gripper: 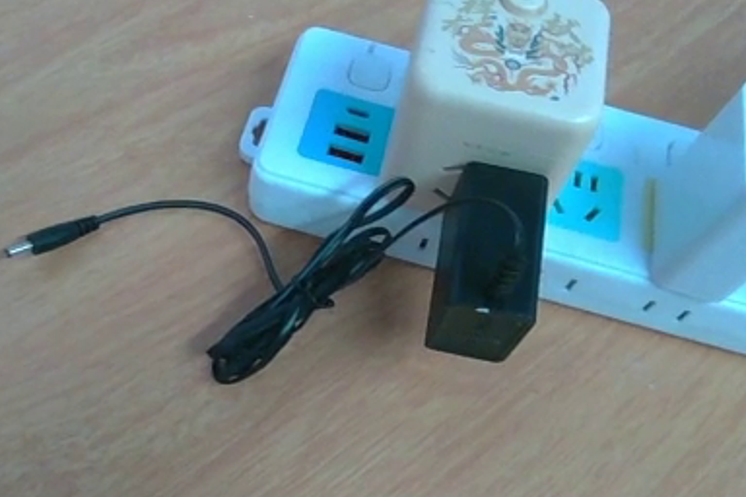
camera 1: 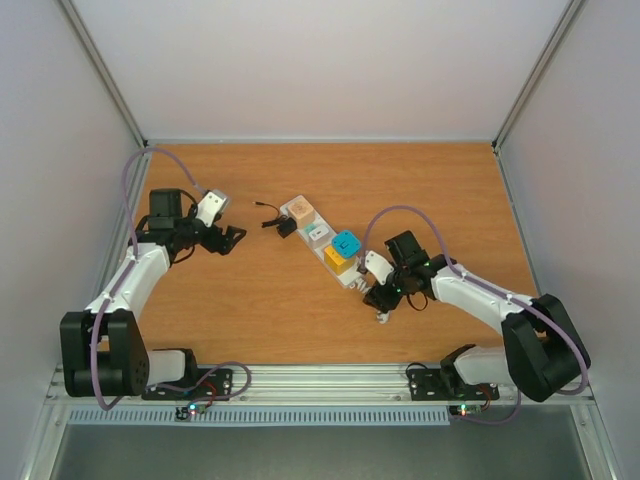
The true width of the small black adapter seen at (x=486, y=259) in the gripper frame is 1 inch.
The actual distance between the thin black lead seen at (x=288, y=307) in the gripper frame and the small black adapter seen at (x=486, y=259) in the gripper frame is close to 3 inches.
